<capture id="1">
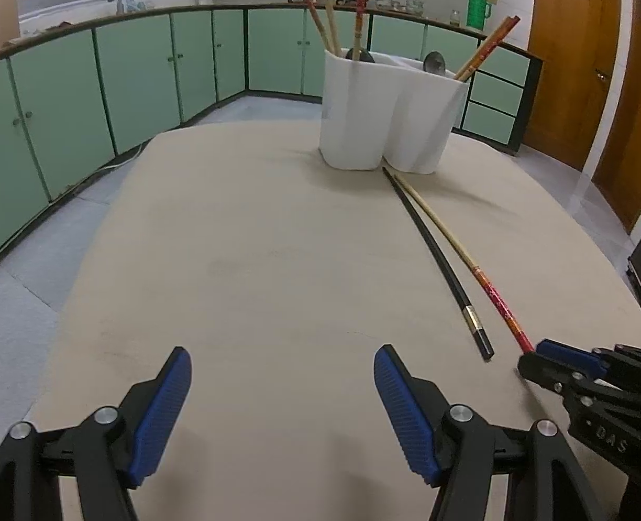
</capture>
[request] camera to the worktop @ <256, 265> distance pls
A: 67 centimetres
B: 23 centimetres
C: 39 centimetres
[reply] B
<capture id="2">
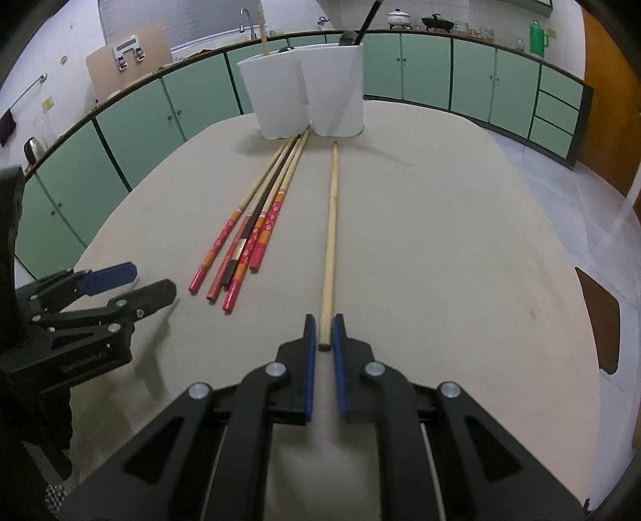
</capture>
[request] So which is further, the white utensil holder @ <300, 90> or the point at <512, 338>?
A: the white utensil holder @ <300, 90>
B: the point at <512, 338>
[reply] A
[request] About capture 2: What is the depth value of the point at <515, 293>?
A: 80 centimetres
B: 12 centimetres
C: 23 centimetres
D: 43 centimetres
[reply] B
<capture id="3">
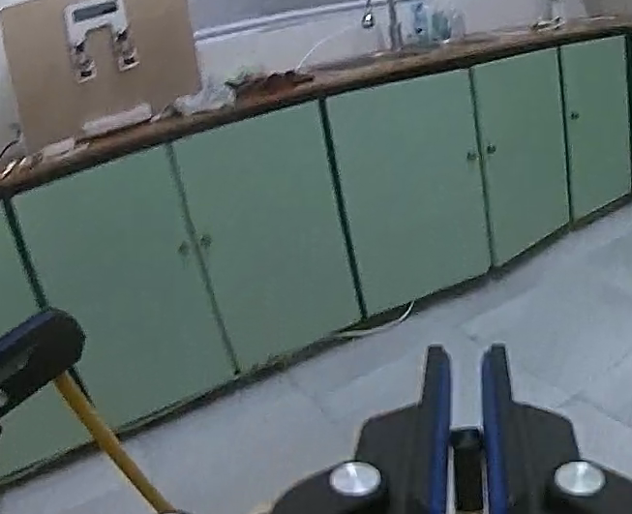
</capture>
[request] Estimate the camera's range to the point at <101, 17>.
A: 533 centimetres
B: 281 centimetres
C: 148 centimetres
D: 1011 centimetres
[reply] C
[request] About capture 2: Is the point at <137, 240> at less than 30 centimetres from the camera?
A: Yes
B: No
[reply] A
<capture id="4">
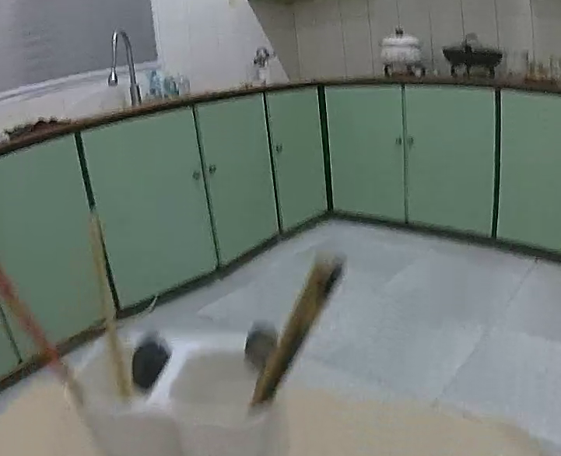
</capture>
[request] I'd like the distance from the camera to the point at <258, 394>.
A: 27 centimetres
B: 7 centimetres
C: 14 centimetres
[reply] A
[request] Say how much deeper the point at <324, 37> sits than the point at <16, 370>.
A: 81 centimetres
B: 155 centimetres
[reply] B
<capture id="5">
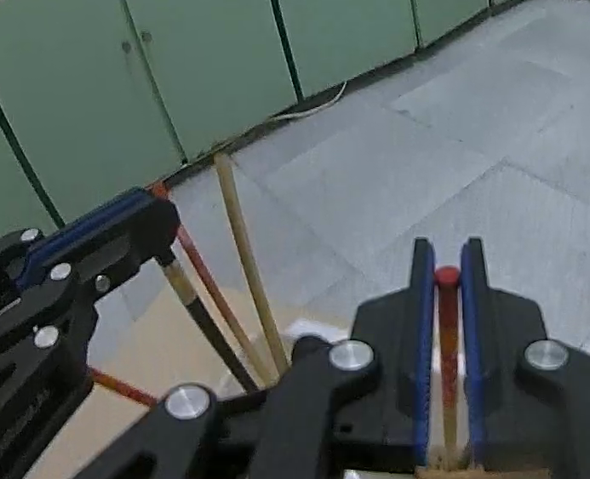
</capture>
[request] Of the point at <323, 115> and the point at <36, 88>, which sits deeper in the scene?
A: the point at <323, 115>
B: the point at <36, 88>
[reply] A
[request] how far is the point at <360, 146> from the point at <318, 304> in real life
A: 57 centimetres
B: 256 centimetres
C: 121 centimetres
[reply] A
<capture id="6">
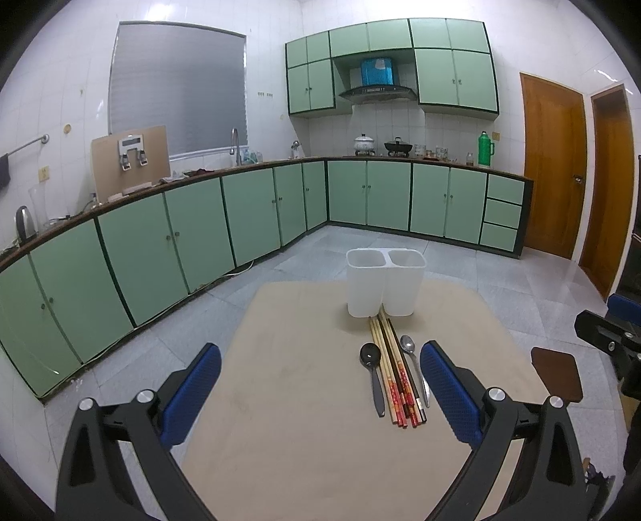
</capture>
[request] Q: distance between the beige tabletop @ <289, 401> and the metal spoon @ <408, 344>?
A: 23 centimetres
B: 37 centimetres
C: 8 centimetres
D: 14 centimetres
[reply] A
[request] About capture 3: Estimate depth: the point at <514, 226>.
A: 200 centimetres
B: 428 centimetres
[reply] A
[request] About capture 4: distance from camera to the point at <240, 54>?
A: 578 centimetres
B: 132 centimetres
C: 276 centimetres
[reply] C
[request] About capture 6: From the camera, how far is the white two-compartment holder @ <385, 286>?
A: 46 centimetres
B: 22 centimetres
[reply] A
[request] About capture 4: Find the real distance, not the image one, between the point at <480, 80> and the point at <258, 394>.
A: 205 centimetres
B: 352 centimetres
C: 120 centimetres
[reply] A
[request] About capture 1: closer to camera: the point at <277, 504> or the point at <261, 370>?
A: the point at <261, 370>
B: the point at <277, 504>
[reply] B
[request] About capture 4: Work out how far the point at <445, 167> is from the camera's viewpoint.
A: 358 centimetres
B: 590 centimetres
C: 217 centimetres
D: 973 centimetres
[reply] C
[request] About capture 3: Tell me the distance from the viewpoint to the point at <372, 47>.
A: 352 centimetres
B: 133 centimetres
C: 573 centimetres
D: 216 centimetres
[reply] D
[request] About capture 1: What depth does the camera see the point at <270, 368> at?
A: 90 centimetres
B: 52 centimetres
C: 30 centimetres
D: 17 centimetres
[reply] D
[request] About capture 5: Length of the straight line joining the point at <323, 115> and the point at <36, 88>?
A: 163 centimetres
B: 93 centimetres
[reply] B
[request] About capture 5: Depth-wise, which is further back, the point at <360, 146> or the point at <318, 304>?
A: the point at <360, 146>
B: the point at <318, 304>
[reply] A
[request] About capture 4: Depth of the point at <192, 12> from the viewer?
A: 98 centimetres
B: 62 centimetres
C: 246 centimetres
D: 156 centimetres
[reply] C
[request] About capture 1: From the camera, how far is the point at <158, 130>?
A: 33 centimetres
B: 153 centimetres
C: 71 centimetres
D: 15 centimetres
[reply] B
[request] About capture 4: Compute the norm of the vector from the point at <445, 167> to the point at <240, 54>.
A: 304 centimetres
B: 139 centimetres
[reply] B
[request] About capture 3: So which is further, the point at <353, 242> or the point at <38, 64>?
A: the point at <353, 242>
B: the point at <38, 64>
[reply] A
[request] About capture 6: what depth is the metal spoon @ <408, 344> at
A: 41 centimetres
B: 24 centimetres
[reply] A
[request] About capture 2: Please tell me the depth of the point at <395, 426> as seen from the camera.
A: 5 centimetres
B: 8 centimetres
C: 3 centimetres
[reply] A
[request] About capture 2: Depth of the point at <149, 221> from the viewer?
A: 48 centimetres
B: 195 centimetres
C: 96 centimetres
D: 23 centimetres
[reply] D
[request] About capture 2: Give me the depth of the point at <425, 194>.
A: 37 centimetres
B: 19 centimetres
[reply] B
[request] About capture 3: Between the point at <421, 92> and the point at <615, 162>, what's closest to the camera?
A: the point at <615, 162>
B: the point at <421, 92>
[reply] B
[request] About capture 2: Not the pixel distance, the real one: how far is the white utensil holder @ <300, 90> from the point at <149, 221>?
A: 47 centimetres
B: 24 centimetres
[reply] B
